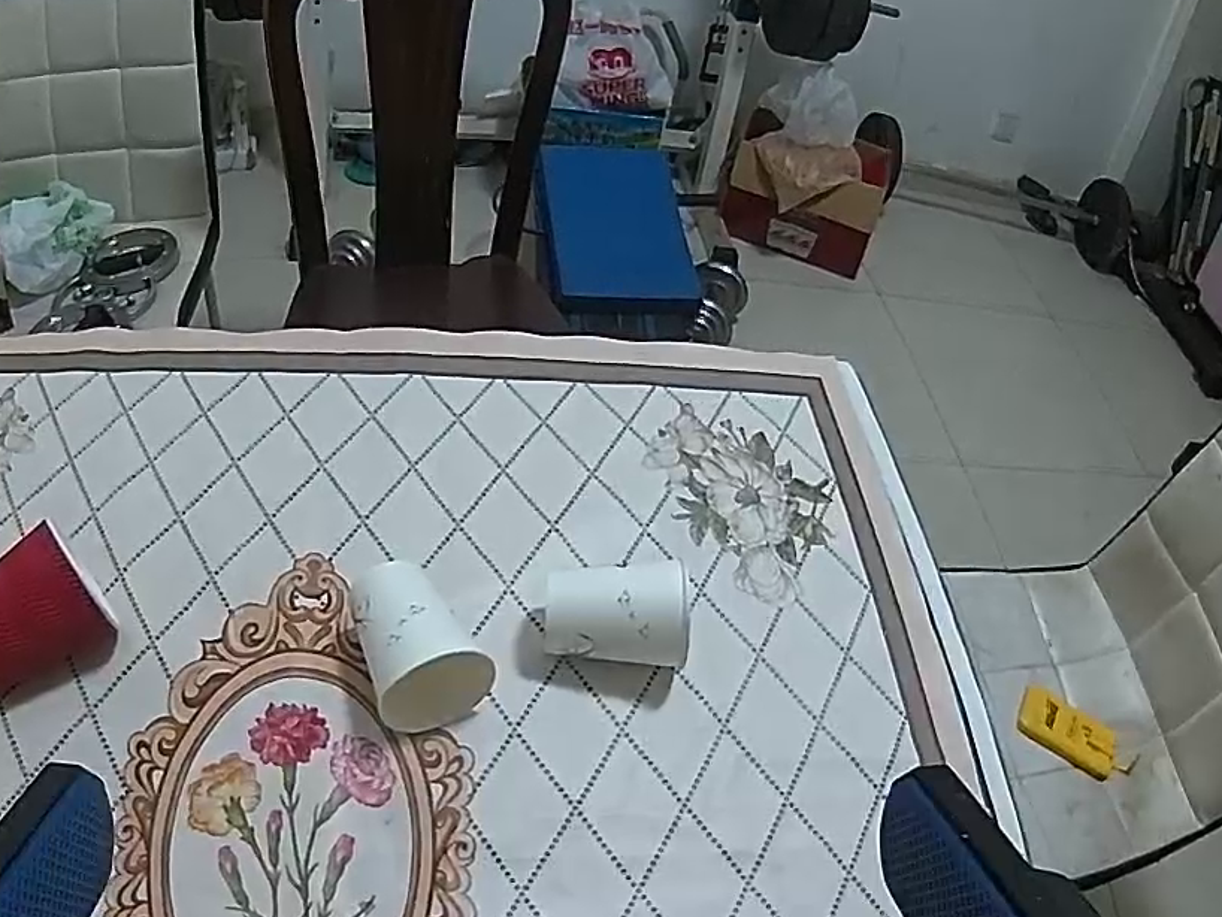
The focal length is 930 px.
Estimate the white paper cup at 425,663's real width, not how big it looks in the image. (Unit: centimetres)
6.0 cm.

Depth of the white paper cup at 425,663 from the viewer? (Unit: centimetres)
52.3 cm.

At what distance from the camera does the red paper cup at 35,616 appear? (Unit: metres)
0.522 m.

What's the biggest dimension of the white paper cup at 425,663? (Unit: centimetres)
10.6 cm.

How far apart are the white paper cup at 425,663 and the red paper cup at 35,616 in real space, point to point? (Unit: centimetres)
24.8 cm.

